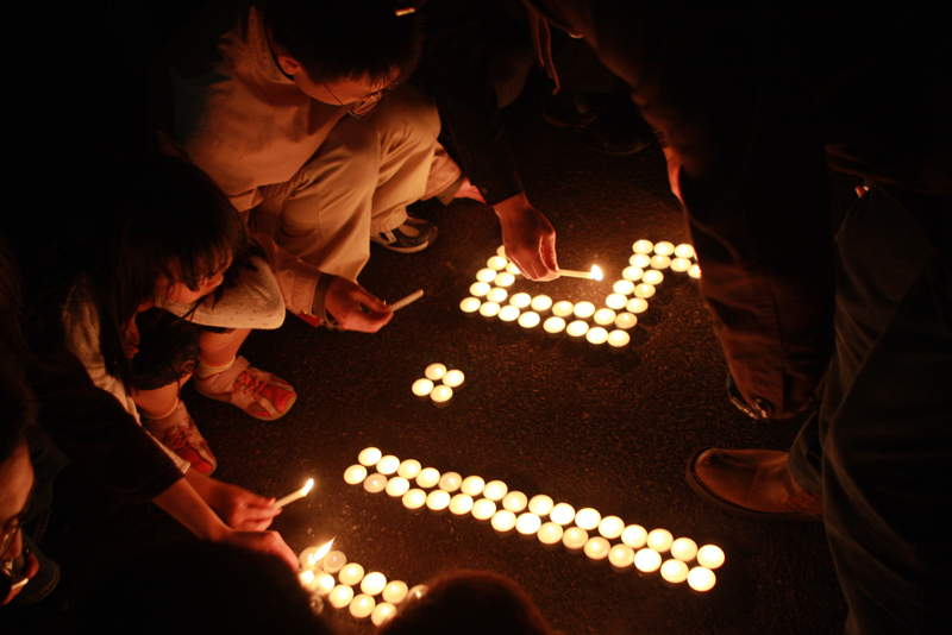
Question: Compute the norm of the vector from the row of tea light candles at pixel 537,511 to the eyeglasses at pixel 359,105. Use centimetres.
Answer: Somewhere around 68.9 centimetres.

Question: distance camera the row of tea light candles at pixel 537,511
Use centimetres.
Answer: Looks like 116.2 centimetres.

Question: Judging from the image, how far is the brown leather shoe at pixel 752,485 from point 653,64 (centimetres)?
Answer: approx 67.7 centimetres

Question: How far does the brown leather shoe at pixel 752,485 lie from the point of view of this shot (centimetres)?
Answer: I'd estimate 109.8 centimetres.

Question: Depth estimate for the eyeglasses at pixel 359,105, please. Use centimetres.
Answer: I'd say 117.3 centimetres.

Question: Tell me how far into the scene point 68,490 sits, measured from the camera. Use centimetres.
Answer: Its depth is about 133.6 centimetres.

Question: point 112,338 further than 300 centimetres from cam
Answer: no

